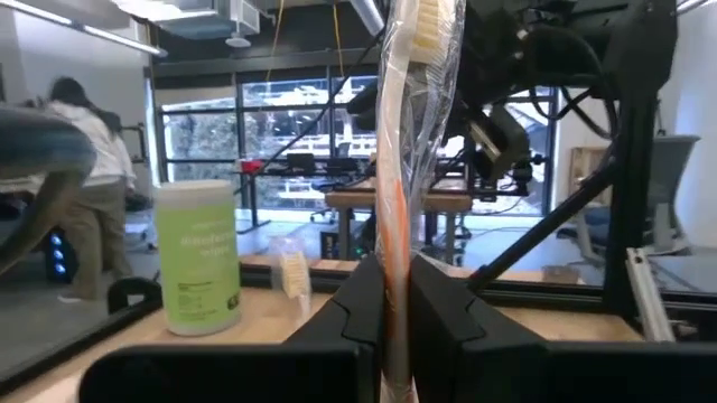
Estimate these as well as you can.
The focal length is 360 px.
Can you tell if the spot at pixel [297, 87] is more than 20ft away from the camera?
no

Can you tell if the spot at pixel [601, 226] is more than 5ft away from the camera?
yes

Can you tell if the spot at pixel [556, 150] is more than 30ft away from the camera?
no

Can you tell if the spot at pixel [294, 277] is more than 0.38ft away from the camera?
yes

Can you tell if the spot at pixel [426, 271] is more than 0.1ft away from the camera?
yes

